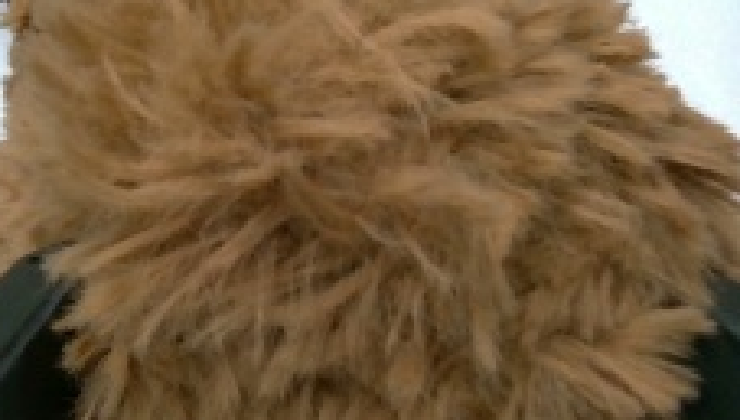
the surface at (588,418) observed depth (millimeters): 72
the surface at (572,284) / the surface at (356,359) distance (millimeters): 23
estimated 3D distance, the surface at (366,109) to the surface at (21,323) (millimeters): 41
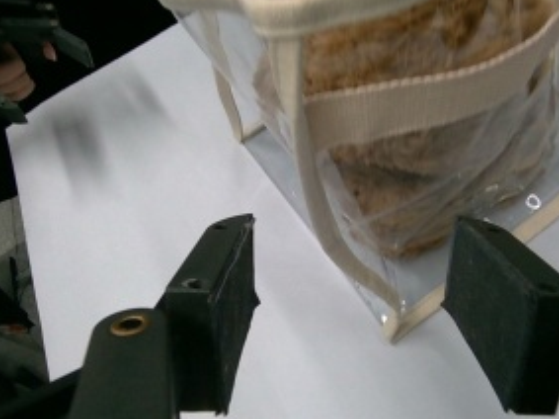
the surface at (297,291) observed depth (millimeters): 298
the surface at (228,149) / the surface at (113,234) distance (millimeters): 130
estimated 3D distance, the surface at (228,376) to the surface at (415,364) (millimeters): 192
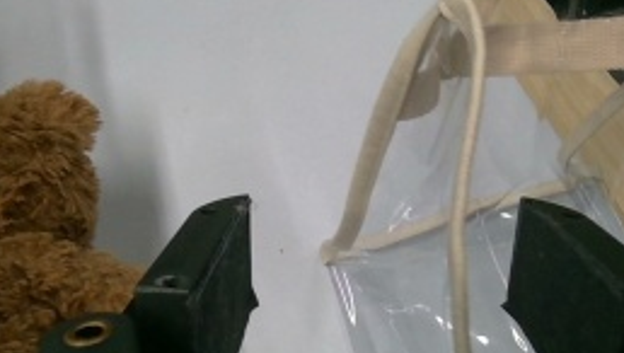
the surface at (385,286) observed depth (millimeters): 321
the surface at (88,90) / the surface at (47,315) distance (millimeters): 250
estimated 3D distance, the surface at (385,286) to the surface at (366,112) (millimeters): 141
